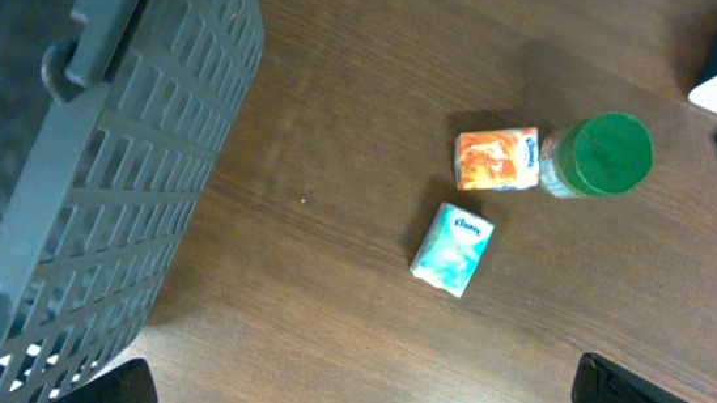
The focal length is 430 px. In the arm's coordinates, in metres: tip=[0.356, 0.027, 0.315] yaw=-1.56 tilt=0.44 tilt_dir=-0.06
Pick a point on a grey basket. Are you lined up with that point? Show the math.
Grey basket: pixel (62, 280)
Spot straight below the gripper: (356, 259)
Error right in the image ≈ -0.147 m
Error up in the image ≈ 0.006 m (as if seen from straight overhead; perspective puts the point's pixel below the landing spot)
Image right, in the arm's axes = (cos(yaw), sin(yaw)) = (cos(-1.56), sin(-1.56)) = (0.011, -1.000)
Image up, in the arm's axes = (-sin(yaw), cos(yaw)) = (1.000, 0.011)
Move = error right · image right + error up · image up = -0.147 · (0.011, -1.000) + 0.006 · (1.000, 0.011) = (0.004, 0.147) m
Target = tip + move = (0.356, 0.027) + (0.004, 0.147) = (0.360, 0.174) m
Distance to move = √(0.004² + 0.147²) = 0.147 m
Lined up (within 0.02 m)? 0.147 ≥ 0.02, so no
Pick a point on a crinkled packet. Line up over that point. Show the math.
Crinkled packet: pixel (454, 244)
Spot straight below the gripper: (356, 259)
Error right in the image ≈ 0.089 m
Error up in the image ≈ 0.017 m
Image right, in the arm's axes = (cos(yaw), sin(yaw)) = (cos(-1.56), sin(-1.56)) = (0.011, -1.000)
Image up, in the arm's axes = (-sin(yaw), cos(yaw)) = (1.000, 0.011)
Move = error right · image right + error up · image up = 0.089 · (0.011, -1.000) + 0.017 · (1.000, 0.011) = (0.018, -0.089) m
Target = tip + move = (0.356, 0.027) + (0.018, -0.089) = (0.374, -0.062) m
Distance to move = √(0.018² + (-0.089)²) = 0.091 m
Lined up already (within 0.02 m)? 0.091 ≥ 0.02, so no
